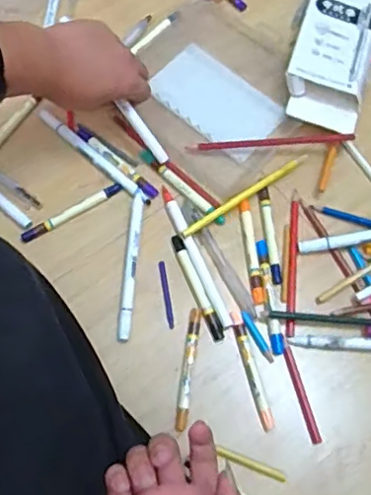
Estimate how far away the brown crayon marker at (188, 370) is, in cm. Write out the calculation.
Edge pixels: (196, 308), (178, 432)
Actual size across the view ≈ 11.3 cm
Apparent size = √((196 − 178)² + (432 − 308)²) = 125 px
Focal length ≈ 590 px
Distance from the camera = focal length × actual size / apparent size = 590 × 11.3 / 125 = 53.3 cm
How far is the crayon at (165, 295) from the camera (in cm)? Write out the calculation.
Edge pixels: (160, 260), (171, 329)
Actual size across the view ≈ 6.5 cm
Apparent size = √((171 − 160)² + (329 − 260)²) = 70 px
Distance from the camera = focal length × actual size / apparent size = 590 × 6.5 / 70 = 54.8 cm
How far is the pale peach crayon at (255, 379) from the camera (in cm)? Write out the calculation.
Edge pixels: (234, 311), (269, 431)
Actual size across the view ≈ 11.1 cm
Apparent size = √((269 − 234)² + (431 − 311)²) = 125 px
Distance from the camera = focal length × actual size / apparent size = 590 × 11.1 / 125 = 52.4 cm
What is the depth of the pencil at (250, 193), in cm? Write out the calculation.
Edge pixels: (181, 236), (306, 155)
Actual size across the view ≈ 14.6 cm
Apparent size = √((306 − 181)² + (236 − 155)²) = 149 px
Distance from the camera = focal length × actual size / apparent size = 590 × 14.6 / 149 = 57.8 cm
